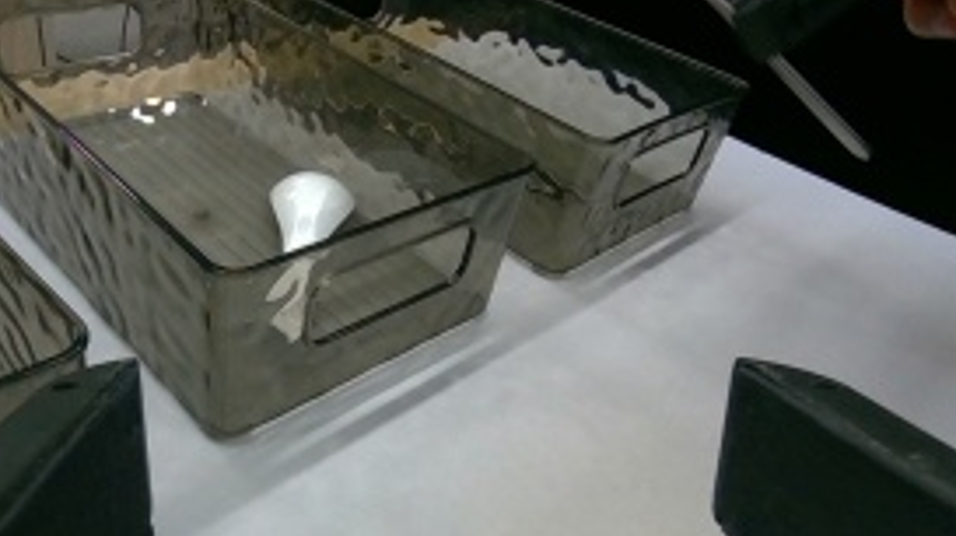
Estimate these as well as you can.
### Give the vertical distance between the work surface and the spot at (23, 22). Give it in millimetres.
Approx. 56 mm

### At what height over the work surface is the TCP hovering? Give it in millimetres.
Approx. 134 mm

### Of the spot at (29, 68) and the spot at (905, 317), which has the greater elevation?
The spot at (29, 68)

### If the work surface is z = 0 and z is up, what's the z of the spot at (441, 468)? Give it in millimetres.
Approx. 0 mm

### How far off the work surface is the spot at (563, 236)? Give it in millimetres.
Approx. 24 mm

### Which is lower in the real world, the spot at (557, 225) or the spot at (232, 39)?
The spot at (557, 225)

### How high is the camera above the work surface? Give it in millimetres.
Approx. 213 mm

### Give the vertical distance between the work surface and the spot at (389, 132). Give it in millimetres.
Approx. 52 mm

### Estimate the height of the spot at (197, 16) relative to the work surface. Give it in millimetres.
Approx. 50 mm

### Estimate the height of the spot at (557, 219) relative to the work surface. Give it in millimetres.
Approx. 32 mm

